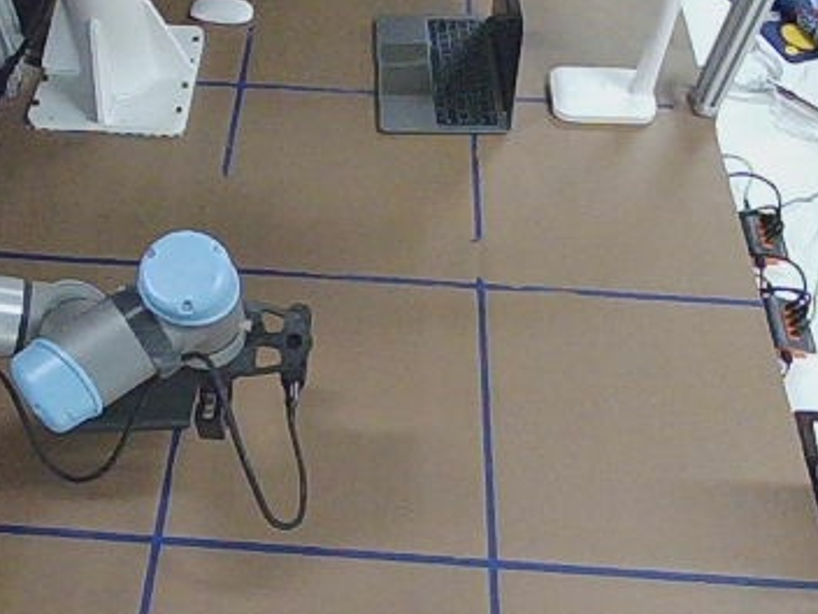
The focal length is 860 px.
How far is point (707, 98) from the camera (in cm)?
142.0
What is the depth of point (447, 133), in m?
1.412
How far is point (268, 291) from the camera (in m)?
1.228
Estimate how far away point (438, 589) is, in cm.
99.1
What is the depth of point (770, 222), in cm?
138.1
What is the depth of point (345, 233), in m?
1.294
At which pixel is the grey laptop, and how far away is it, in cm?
(435, 70), 149.3 cm
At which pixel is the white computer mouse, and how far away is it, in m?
(207, 8), 1.581 m
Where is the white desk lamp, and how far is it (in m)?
(628, 94), 1.442 m
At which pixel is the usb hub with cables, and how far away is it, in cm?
(763, 224), 138.7 cm
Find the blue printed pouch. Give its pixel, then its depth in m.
(809, 12), 1.721 m
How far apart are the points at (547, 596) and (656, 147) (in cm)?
77.5
